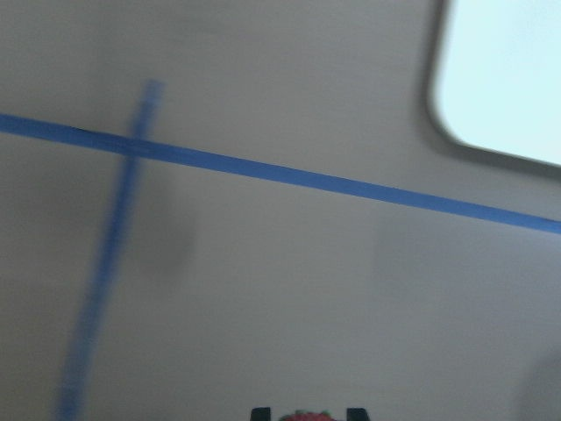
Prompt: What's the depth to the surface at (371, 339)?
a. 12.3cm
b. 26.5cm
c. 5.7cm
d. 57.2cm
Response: b

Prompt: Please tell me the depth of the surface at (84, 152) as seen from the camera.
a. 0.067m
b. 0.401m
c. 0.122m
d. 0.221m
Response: d

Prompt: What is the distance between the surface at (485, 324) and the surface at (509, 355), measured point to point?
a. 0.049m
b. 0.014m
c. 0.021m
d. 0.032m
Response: d

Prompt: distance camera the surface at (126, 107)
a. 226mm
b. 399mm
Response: a

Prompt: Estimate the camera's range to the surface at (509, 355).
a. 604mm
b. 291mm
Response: b

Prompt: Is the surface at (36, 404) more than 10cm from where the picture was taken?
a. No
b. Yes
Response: b

